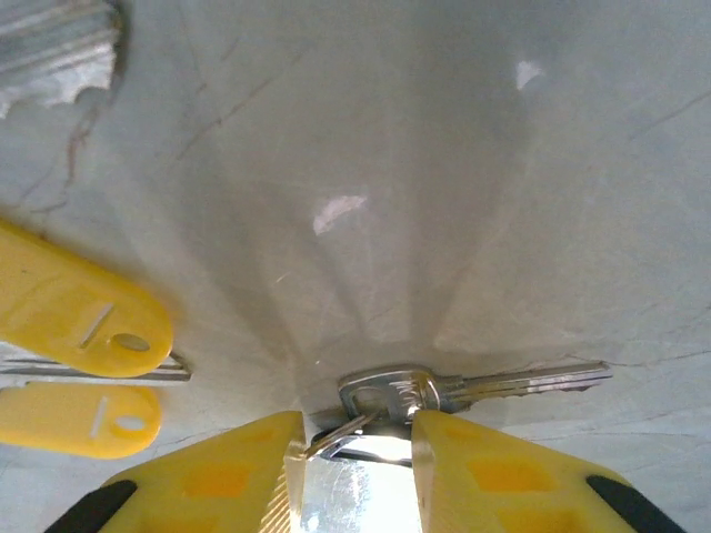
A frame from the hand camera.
**Question:** If a strip of tape covers one side edge of the picture far enough to hide the thin key blade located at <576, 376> but not the silver key located at <403, 389>, which edge is it on: left or right?
**Answer:** right

**Question:** Turning the photo upside down by flipping it top to bottom, on which side would the thin key blade appear, right or left?
**Answer:** right

